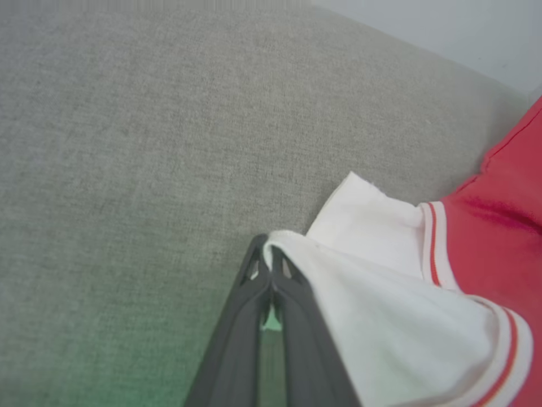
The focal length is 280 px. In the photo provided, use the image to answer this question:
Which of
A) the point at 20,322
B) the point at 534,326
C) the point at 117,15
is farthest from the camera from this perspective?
the point at 117,15

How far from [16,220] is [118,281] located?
4.6 centimetres

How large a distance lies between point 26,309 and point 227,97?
5.16 inches

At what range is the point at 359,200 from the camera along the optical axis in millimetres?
126

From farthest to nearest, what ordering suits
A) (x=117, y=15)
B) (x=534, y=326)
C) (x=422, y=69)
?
(x=422, y=69) → (x=117, y=15) → (x=534, y=326)

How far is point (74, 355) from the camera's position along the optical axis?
0.092 m

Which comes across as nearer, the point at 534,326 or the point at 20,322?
the point at 20,322

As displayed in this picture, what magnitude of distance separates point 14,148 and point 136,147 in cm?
4.9

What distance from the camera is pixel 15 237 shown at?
0.328 feet

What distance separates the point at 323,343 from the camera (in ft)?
0.199

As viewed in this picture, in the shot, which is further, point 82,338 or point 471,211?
point 471,211

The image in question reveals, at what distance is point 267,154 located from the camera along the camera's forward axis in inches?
5.73

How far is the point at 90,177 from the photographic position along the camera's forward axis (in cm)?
11.7

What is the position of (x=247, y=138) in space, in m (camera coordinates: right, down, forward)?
(-0.013, -0.035, 0.147)

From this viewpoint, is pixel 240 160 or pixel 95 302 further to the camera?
pixel 240 160

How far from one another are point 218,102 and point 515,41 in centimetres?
65.1

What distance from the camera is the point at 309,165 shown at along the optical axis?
15.0 cm

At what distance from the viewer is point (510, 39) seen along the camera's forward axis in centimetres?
48.3

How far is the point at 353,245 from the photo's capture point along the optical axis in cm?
12.1

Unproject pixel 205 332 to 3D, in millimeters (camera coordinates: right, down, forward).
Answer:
(-25, 48, 104)

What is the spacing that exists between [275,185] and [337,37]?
0.550 feet

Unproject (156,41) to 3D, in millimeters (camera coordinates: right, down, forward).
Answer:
(-71, -100, 166)

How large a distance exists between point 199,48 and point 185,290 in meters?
0.149
